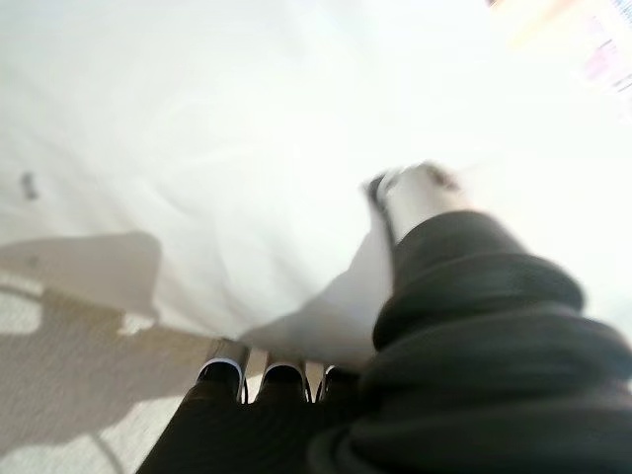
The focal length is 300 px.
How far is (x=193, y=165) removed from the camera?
131mm

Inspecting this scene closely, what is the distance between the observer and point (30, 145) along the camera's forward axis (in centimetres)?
11.9

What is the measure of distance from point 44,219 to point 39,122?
38mm

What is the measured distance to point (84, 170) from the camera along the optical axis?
12.3cm

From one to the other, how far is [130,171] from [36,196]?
38 millimetres

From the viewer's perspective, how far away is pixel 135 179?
12.6 centimetres

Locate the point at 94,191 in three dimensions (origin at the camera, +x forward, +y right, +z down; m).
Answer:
(0.124, -0.087, -0.020)

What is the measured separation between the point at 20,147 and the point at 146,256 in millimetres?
63

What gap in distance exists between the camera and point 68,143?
12.1cm

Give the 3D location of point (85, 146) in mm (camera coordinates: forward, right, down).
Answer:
(123, -90, -37)

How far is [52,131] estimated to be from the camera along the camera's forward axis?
0.394 feet

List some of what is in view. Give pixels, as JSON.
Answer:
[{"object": "duvet", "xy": [197, 147]}]

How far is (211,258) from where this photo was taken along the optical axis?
13.1 cm

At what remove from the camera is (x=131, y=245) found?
12.9cm
